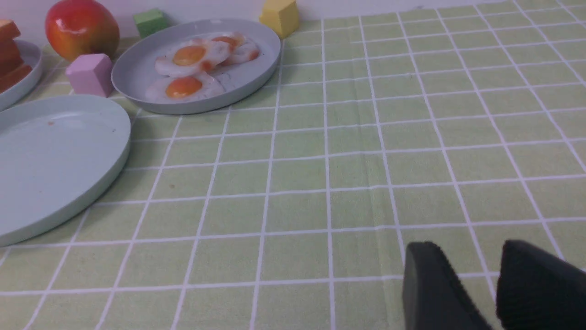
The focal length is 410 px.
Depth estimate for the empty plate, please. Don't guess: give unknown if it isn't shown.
384 millimetres
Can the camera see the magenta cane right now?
No
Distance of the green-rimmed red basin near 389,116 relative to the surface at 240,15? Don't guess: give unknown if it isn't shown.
unknown
